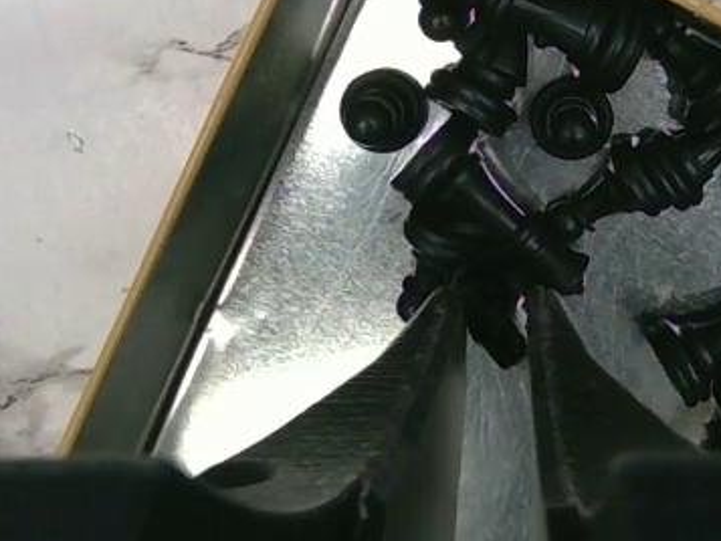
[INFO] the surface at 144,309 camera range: 14.7 cm
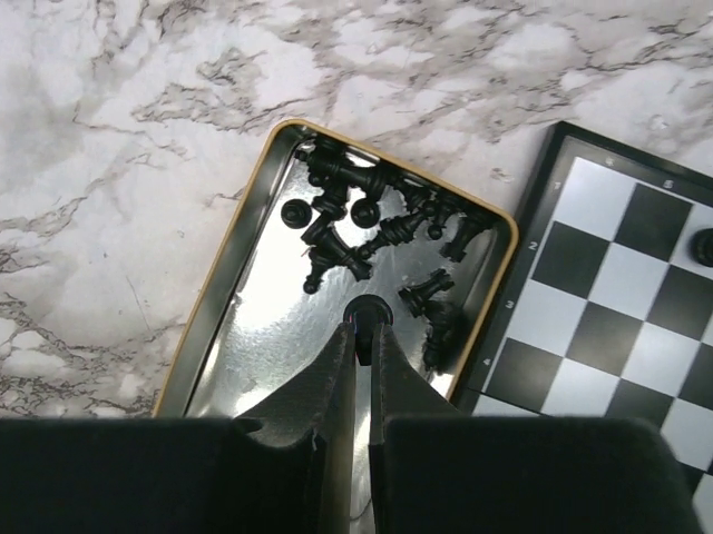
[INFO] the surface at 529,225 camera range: 23.5 cm
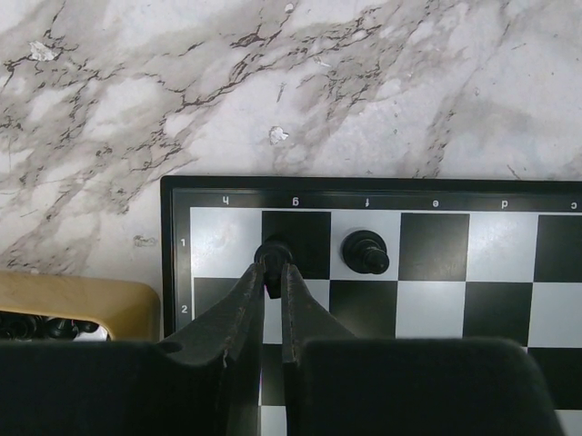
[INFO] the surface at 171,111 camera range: 19.2 cm
